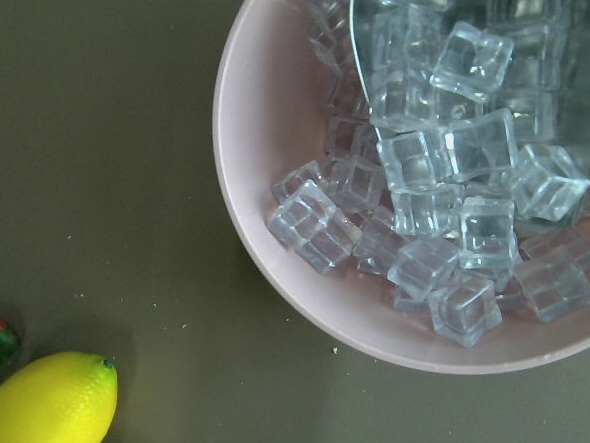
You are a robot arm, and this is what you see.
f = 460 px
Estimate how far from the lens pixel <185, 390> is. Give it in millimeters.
306 millimeters.
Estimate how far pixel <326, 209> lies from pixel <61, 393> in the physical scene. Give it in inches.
7.3 inches.
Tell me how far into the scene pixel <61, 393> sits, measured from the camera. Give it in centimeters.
26.5 centimeters.
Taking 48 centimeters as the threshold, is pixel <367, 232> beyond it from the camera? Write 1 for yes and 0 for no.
0
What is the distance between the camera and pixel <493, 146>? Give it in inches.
7.2 inches.
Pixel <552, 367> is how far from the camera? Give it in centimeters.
27.2 centimeters.
